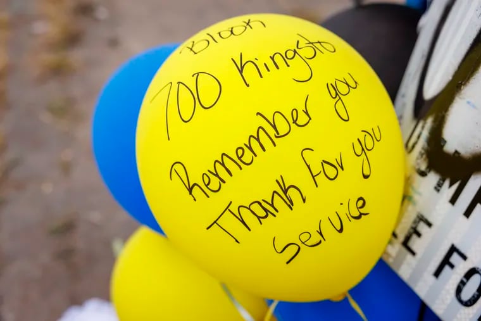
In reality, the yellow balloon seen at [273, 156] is 24.6 centimeters wide.
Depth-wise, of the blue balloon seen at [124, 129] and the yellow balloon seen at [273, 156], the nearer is the yellow balloon.
